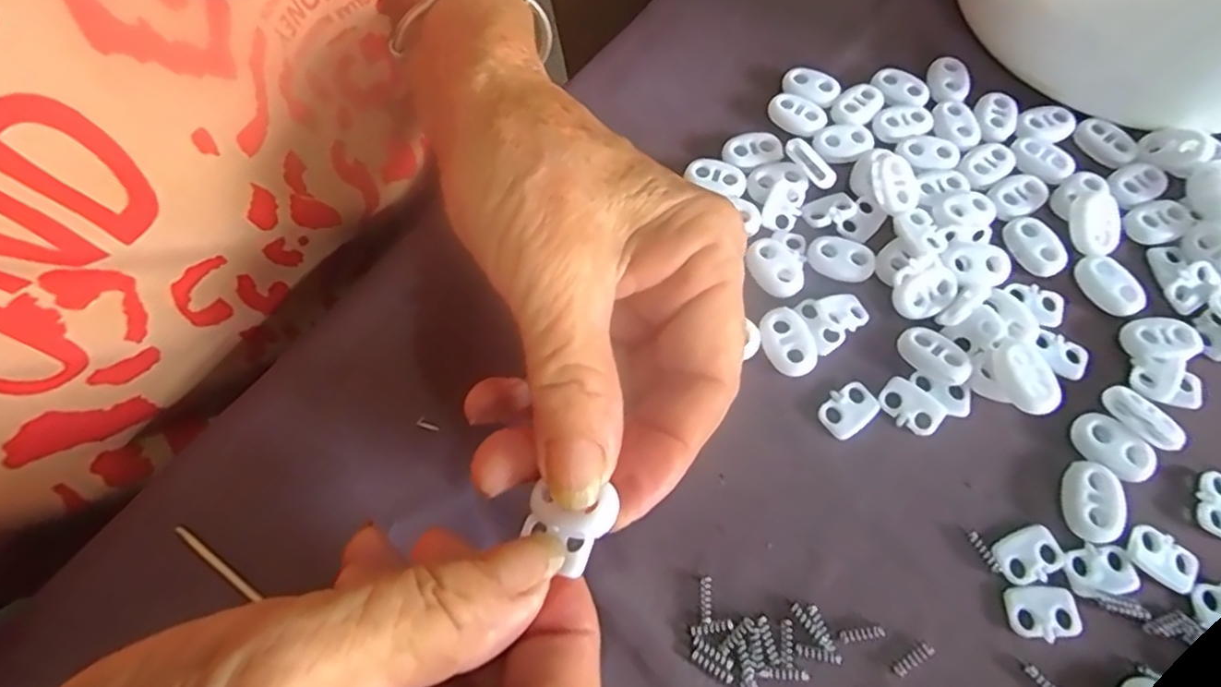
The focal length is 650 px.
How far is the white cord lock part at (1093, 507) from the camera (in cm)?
18.4
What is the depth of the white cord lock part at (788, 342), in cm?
20.7
